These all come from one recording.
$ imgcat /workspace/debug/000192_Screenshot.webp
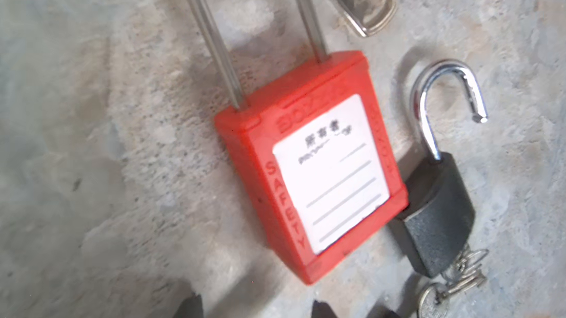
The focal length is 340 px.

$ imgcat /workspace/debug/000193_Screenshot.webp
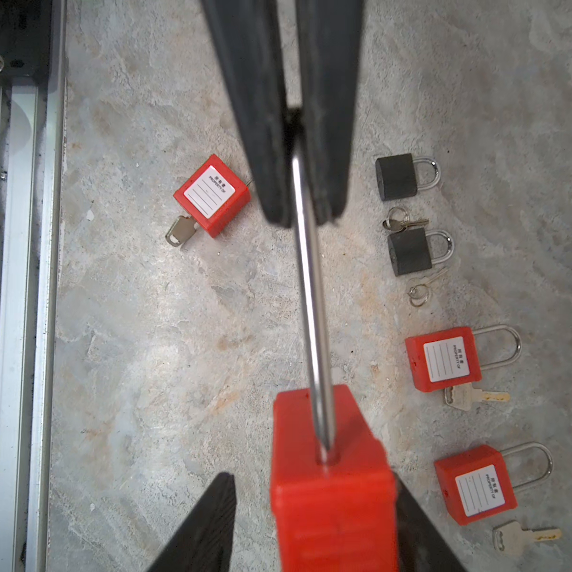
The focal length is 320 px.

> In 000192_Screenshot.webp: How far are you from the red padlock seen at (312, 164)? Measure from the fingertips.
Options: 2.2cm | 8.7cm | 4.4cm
4.4cm
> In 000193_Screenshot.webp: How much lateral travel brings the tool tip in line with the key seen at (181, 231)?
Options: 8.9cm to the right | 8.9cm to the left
8.9cm to the left
